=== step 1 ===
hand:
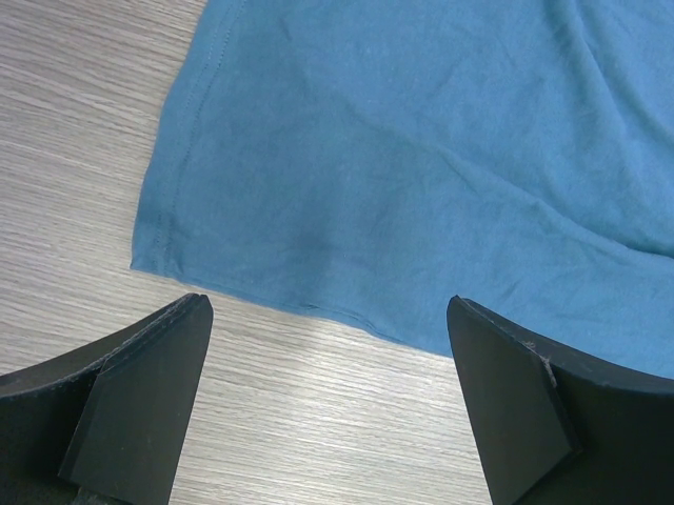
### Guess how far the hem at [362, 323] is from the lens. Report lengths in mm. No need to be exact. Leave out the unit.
250

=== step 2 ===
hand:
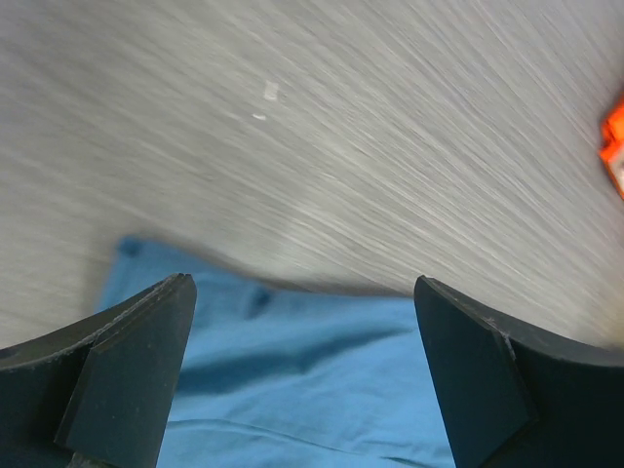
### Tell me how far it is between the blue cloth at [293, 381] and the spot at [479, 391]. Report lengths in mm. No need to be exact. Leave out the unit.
187

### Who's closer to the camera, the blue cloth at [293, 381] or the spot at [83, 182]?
spot at [83, 182]

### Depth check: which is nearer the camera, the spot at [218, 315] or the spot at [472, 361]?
spot at [472, 361]

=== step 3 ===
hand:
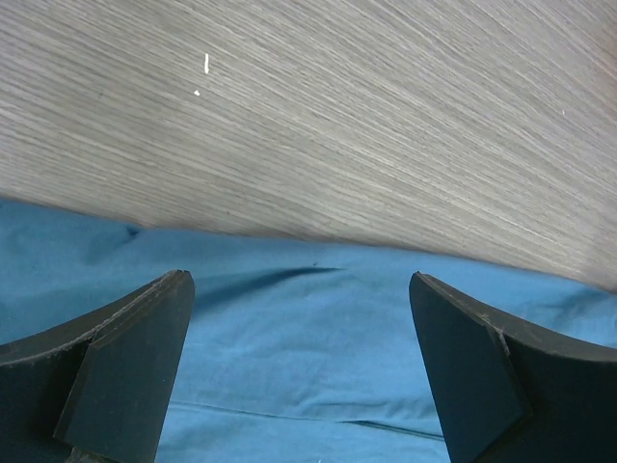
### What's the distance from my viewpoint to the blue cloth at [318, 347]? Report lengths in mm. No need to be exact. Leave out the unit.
251

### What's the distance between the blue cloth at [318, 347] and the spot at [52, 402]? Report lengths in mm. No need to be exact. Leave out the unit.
197

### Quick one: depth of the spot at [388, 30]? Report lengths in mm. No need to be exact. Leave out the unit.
252

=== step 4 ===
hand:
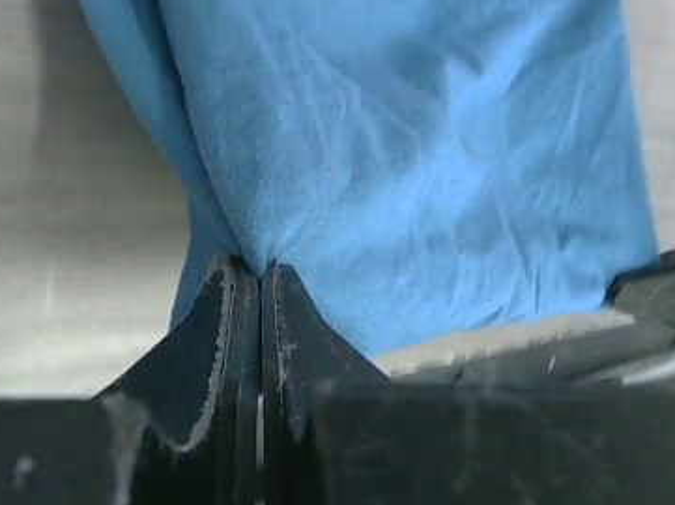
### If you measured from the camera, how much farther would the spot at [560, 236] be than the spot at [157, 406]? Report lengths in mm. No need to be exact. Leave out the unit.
208

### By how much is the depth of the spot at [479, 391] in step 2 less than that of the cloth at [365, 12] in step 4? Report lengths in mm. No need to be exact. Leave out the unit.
137

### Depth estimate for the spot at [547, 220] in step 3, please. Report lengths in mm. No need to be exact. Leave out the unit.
326

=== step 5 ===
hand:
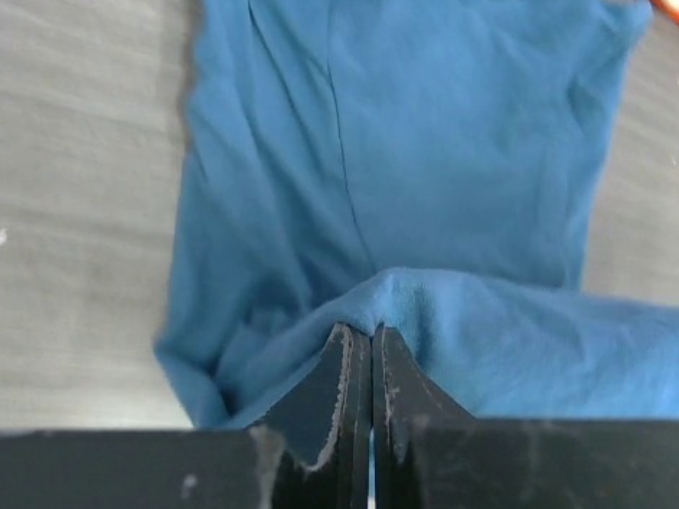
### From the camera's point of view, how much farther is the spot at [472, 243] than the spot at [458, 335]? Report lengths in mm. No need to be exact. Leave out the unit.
155

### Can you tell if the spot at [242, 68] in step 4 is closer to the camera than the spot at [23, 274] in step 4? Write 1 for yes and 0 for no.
1

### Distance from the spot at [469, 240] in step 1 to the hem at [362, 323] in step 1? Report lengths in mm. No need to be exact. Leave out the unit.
82

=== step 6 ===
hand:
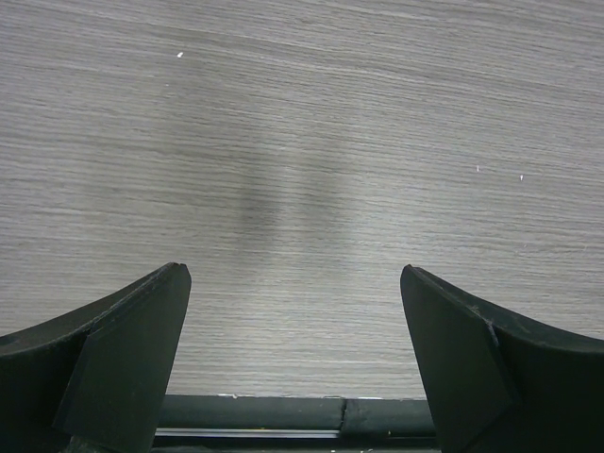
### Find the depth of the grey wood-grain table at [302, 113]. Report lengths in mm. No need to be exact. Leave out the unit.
229

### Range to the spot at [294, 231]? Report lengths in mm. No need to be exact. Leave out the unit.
240

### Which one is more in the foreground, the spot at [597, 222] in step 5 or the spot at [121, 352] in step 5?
spot at [121, 352] in step 5

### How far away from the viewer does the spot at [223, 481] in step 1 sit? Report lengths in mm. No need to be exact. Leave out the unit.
250

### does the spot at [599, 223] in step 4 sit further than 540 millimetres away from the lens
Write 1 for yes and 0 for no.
0

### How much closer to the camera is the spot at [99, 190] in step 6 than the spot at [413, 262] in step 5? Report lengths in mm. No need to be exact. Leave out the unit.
83

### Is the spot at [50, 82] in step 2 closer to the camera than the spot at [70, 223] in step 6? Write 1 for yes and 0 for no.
1

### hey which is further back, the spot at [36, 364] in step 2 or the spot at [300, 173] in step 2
spot at [300, 173] in step 2

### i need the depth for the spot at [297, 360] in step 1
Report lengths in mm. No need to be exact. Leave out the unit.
248

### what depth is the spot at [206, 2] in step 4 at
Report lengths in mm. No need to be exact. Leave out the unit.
149

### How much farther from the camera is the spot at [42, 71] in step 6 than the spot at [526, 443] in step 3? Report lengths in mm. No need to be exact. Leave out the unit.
130

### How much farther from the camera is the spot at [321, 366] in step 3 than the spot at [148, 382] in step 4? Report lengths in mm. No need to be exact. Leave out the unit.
169

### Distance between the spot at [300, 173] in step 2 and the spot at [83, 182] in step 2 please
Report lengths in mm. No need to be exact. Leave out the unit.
124

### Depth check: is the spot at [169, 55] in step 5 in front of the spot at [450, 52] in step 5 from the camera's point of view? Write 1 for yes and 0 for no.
1

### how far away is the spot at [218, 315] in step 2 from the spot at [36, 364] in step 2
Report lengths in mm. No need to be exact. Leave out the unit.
171

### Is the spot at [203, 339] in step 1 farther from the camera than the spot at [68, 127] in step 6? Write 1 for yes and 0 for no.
0

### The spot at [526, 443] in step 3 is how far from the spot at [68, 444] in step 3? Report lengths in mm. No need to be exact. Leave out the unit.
90

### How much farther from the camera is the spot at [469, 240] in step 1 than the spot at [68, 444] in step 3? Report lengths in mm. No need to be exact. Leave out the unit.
178

